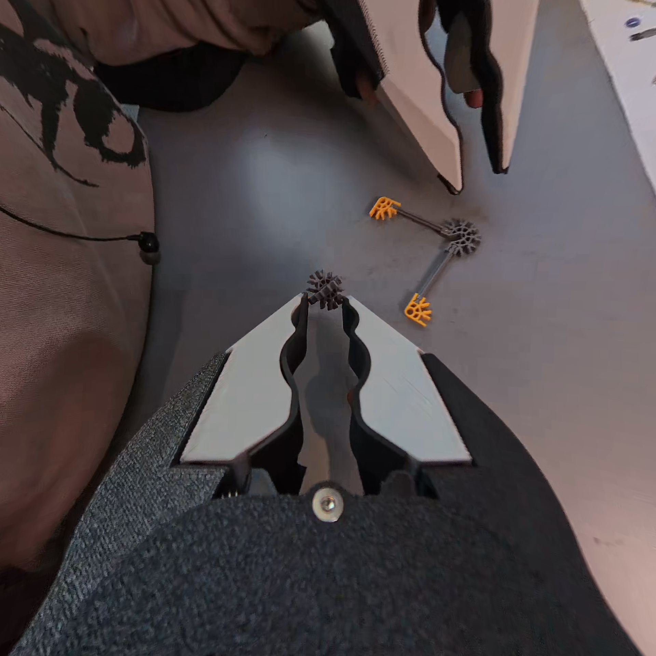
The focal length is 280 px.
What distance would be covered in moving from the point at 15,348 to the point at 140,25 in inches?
9.79

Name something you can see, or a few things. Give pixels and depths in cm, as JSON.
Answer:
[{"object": "snowflake connector", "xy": [325, 289], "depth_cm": 14.2}, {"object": "desk", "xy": [248, 177], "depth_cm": 21.2}, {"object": "V-shaped assembly", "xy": [461, 234], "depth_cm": 16.2}]

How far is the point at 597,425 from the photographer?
0.427ft

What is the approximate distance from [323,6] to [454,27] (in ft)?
0.233

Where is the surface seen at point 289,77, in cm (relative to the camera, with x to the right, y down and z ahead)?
(-3.1, -20.1, 22.1)

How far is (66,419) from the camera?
0.550 ft

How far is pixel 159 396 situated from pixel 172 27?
0.282m

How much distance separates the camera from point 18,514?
0.551 feet

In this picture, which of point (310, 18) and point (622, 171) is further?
point (310, 18)

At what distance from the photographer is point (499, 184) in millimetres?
164

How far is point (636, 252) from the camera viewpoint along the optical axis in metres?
0.140

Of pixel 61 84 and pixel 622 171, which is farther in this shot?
pixel 61 84

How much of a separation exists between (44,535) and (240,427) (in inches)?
8.83

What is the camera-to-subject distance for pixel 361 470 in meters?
0.152

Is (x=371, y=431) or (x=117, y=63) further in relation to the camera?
(x=117, y=63)

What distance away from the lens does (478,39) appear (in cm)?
12.3

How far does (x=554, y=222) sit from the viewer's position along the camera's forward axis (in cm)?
15.2

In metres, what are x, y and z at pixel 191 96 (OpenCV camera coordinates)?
(-0.116, -0.197, 0.233)
